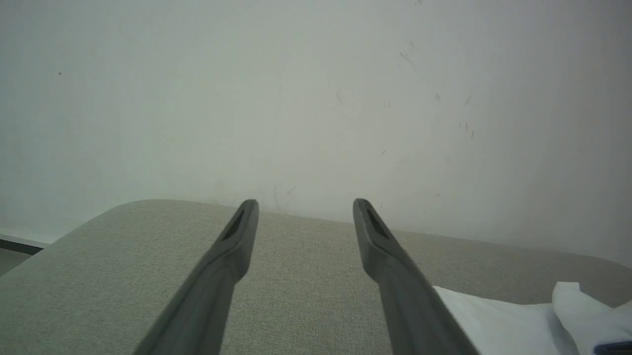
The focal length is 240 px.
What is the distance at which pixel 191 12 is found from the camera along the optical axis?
0.48 meters

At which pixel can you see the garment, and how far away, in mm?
(509, 320), 266 mm

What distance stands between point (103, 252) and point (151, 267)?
8.6 cm

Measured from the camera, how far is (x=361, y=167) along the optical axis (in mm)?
569

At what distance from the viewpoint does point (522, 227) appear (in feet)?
1.96

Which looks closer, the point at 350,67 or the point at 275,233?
the point at 275,233

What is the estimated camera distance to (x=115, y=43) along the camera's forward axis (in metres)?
0.51

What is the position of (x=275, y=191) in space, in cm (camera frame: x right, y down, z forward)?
(-9.4, 4.5, 60.8)

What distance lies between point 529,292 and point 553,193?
1.216 feet

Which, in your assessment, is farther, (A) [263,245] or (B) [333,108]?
(B) [333,108]

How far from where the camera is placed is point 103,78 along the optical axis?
535 millimetres

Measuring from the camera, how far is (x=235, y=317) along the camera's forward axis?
24.8cm

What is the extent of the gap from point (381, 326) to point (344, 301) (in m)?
0.05

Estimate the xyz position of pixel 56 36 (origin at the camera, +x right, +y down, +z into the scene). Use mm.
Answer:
(-570, -305, 506)

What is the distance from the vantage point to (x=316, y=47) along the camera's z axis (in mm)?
487

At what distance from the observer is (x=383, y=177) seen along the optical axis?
0.57m

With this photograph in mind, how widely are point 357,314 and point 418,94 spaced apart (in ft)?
1.42
